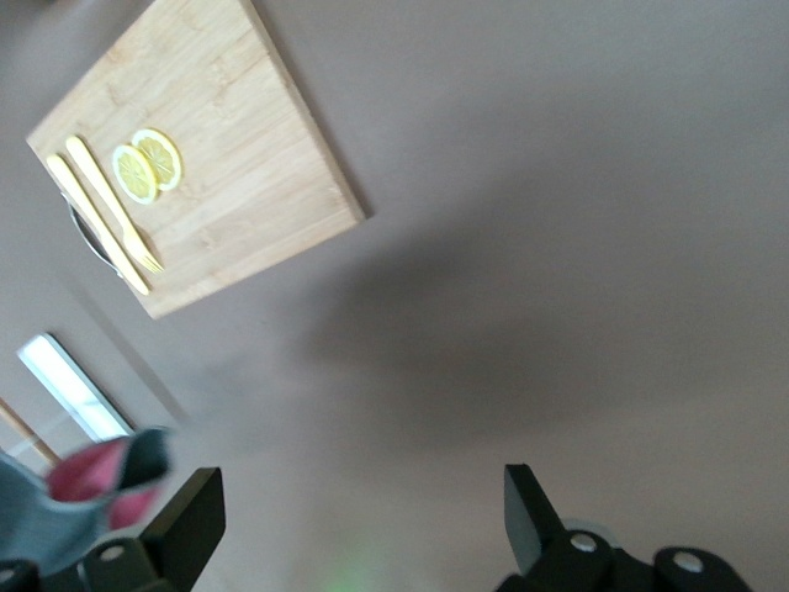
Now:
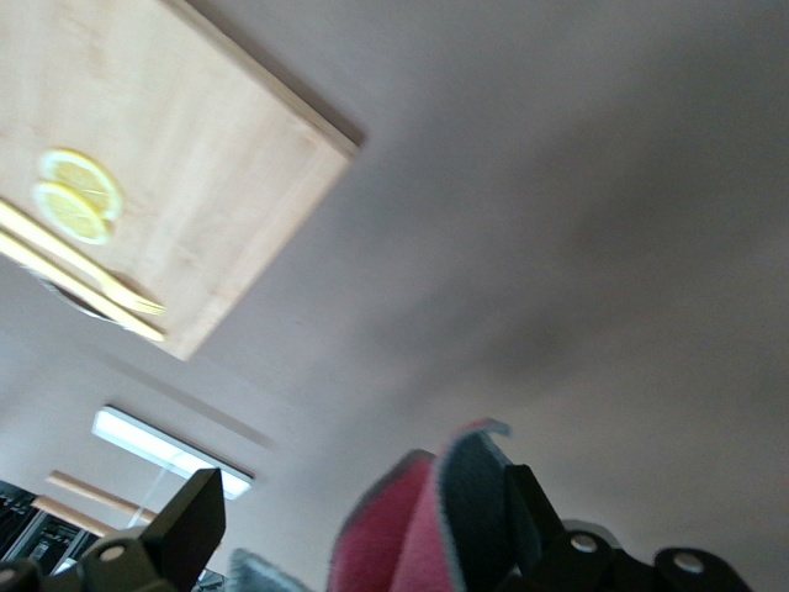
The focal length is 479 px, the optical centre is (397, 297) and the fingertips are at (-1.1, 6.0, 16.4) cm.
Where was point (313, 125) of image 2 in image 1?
[345, 195]
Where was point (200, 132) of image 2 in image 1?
[266, 164]
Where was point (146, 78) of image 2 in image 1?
[247, 117]
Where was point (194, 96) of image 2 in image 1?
[274, 142]
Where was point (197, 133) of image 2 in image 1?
[263, 164]
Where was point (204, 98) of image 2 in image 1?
[280, 146]
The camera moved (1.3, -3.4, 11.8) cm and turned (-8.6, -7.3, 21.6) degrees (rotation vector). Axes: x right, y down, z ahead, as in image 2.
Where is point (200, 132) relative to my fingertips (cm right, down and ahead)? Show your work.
Match in image 1: (266, 164)
Lens distortion: small
With the camera's turn undone = (266, 164) rotated by (8.6, 7.3, -21.6) degrees = (271, 139)
Disparity in x = 271 - 200 = 71 px
Pixels from centre = 271 - 397 = -126 px
Depth = (focal length * move right - pixels from centre * move ahead) / disparity = (479 * 1.3 - (-126) * 11.8) / 71 = (622.7 - (-1486.8)) / 71 = 2109.5 / 71 = 29.7 cm
Right of the camera: about -12.3 cm
Down from the camera: about -10.4 cm
Offset = (right, down, depth) - fingertips = (-12.3, -10.4, 29.7) - (-1.1, 6.0, 16.4) = (-11.2, -16.4, 13.3) cm
Would closing now pinch that exact spot? no
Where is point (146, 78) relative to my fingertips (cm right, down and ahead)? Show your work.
Match in image 1: (247, 117)
Lens distortion: small
With the camera's turn undone = (247, 117) rotated by (8.6, 7.3, -21.6) degrees = (234, 101)
Disparity in x = 234 - 146 = 88 px
Pixels from centre = 234 - 397 = -163 px
Depth = (focal length * move right - pixels from centre * move ahead) / disparity = (479 * 1.3 - (-163) * 11.8) / 88 = (622.7 - (-1923.4)) / 88 = 2546.1 / 88 = 28.9 cm
Right of the camera: about -15.4 cm
Down from the camera: about -13.4 cm
Offset = (right, down, depth) - fingertips = (-15.4, -13.4, 28.9) - (-1.1, 6.0, 16.4) = (-14.3, -19.4, 12.5) cm
Would closing now pinch that exact spot? no
